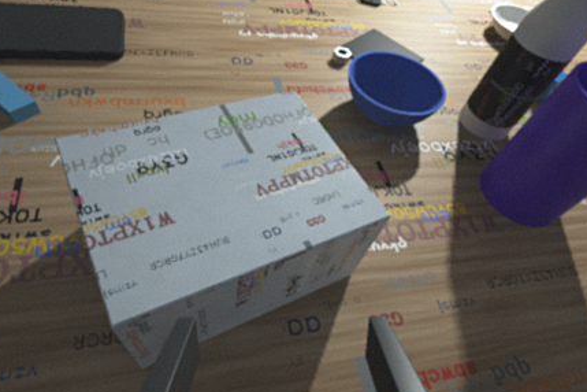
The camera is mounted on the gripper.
Tell me how the hand must move, in its own frame, to be at the bowl @ <394, 88>. (Unit: meters)
=> 0.110 m right / 0.071 m up / 0.289 m forward
How far left/right must the TCP travel to sit in line with the mug @ <578, 143> in meters?
=> 0.189 m right
How far apart are the fingertips and the block @ <7, 96> in meters?
=> 0.288 m
How far to the side of the end effector does the nut @ <341, 55> lie in meters?
=> 0.061 m right
